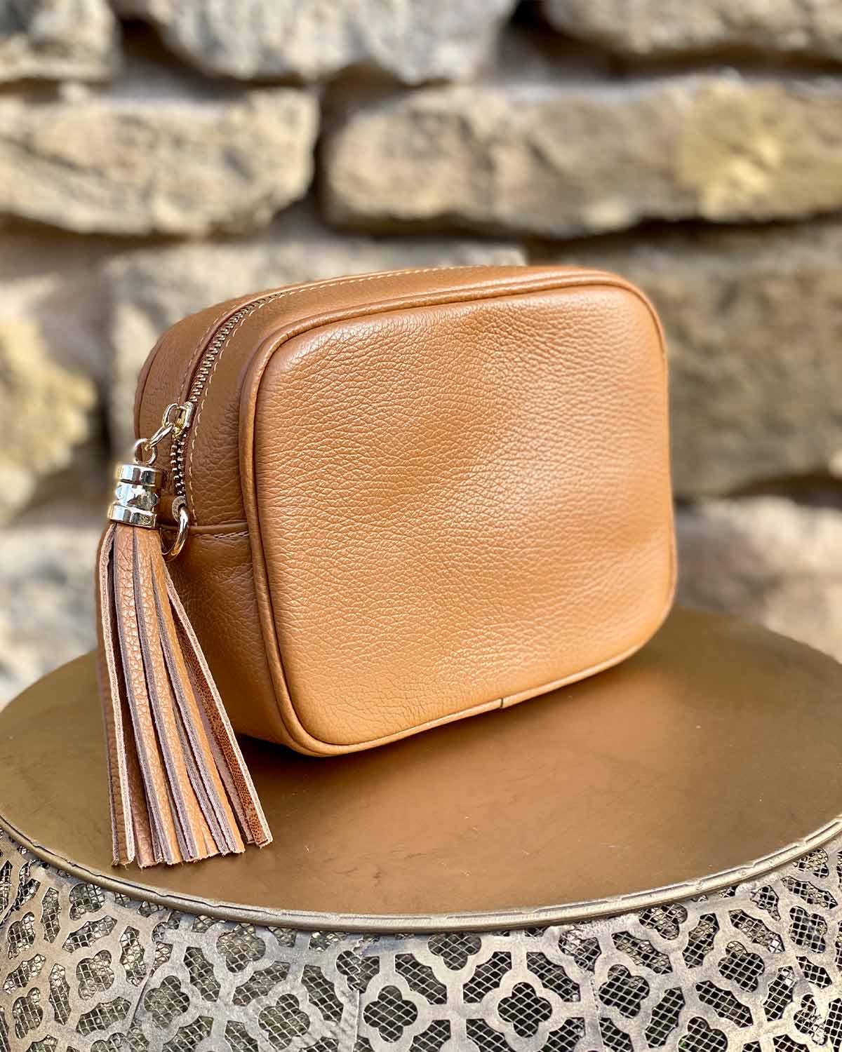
Operator: Can you measure the metal d-ring @ <180, 531> to the tan leather handbag @ <372, 527>, in inches? Number only.
Robot: 2.5
Operator: I want to know how far the tan leather handbag @ <372, 527> is from the camera. Use inches. Number only.
Robot: 22.2
Operator: How far away does the metal d-ring @ <180, 531> sit from the point where this was shot, in inches? Number only.
Robot: 22.0
Operator: I want to know how far the zipper @ <189, 406> is from the camera. Use inches. Number only.
Robot: 22.1
Operator: Next, the distance between the point at <555, 113> and the leather tassel @ <163, 717>. Use inches. Number only.
Robot: 14.1
Operator: Estimate the distance from the camera to the leather tassel @ <163, 717>. Use inches. Number only.
Robot: 21.3
Operator: Range to the point at <506, 307>, in inches? Number only.
Robot: 23.4
